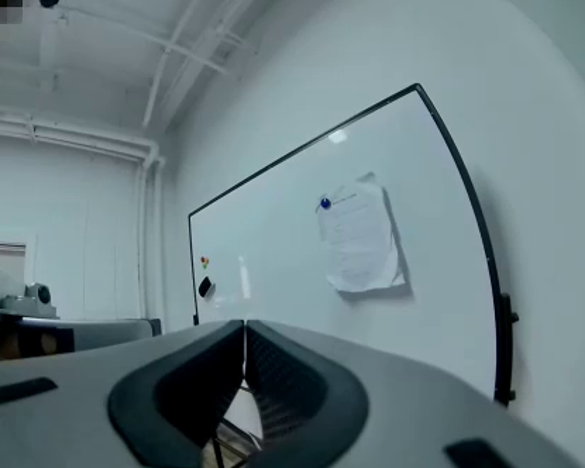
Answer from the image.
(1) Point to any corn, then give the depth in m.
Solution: This photo doesn't show any corn.
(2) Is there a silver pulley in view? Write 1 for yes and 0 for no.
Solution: 0
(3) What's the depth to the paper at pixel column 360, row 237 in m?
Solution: 0.58 m, roughly.
